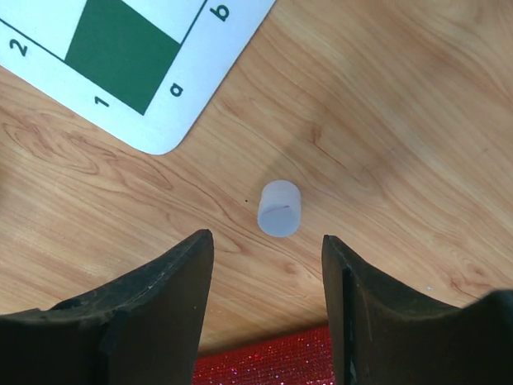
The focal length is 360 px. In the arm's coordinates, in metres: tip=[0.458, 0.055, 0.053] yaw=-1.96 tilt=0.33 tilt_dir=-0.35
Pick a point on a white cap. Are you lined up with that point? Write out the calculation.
White cap: pixel (279, 204)
Spot straight below the gripper: (267, 220)
Offset right in the image: about 0.005 m
Offset up in the image: about 0.006 m
Image right, in the arm's axes = (cos(yaw), sin(yaw)) = (cos(-1.96), sin(-1.96)) = (-0.379, -0.925)
Image up, in the arm's axes = (-sin(yaw), cos(yaw)) = (0.925, -0.379)
Move = offset right * image right + offset up * image up = 0.005 * (-0.379, -0.925) + 0.006 * (0.925, -0.379) = (0.004, -0.007) m
Goal = tip + move = (0.458, 0.055) + (0.004, -0.007) = (0.462, 0.048) m
Distance to move = sqrt(0.004^2 + (-0.007)^2) = 0.008 m
Lined up (within 0.02 m)? 0.008 < 0.02, so yes
